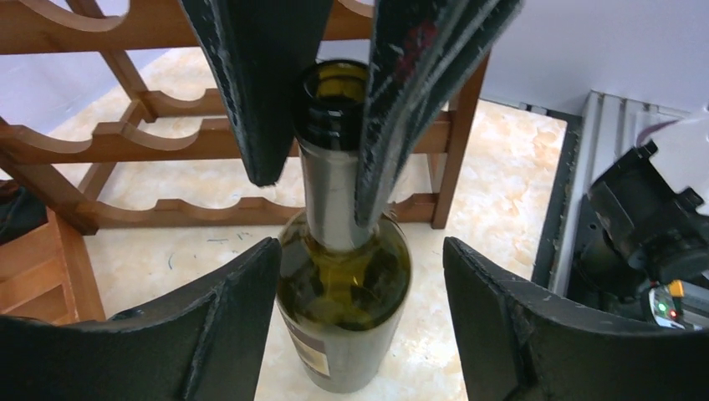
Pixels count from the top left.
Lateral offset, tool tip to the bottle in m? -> left by 0.006m
